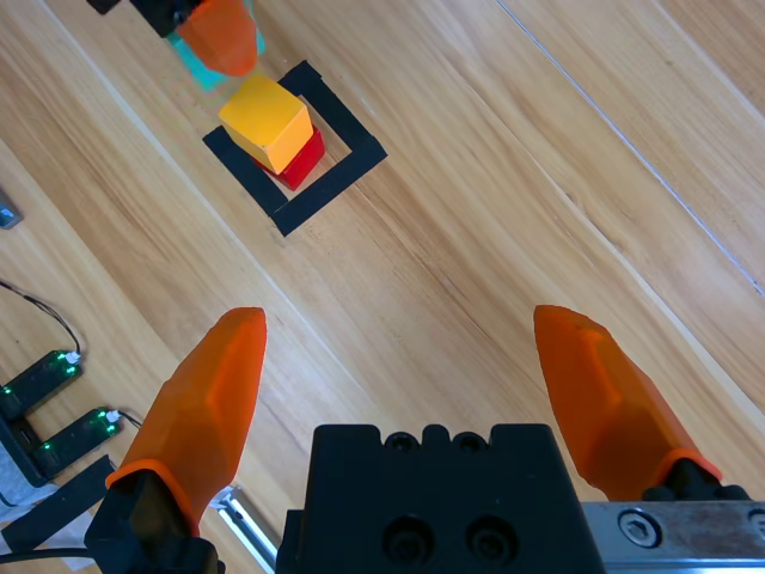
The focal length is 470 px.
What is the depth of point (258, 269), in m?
0.354
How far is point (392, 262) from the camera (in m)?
0.357
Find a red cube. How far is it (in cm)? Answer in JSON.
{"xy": [304, 162], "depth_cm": 33.6}
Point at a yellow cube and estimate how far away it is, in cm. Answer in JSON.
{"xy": [264, 118], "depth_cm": 28.1}
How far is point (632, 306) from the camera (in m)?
0.359
